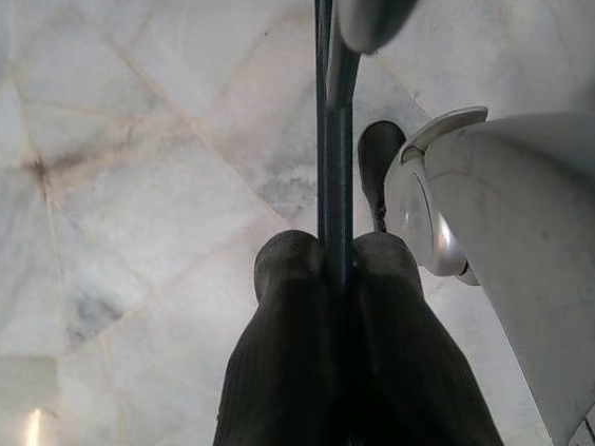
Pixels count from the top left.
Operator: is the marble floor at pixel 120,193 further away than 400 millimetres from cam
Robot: yes
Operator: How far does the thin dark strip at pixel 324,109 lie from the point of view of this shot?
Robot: 86 millimetres
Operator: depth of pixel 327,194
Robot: 85 millimetres
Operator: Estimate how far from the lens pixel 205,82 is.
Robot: 595 millimetres
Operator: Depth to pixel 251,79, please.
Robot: 587 millimetres
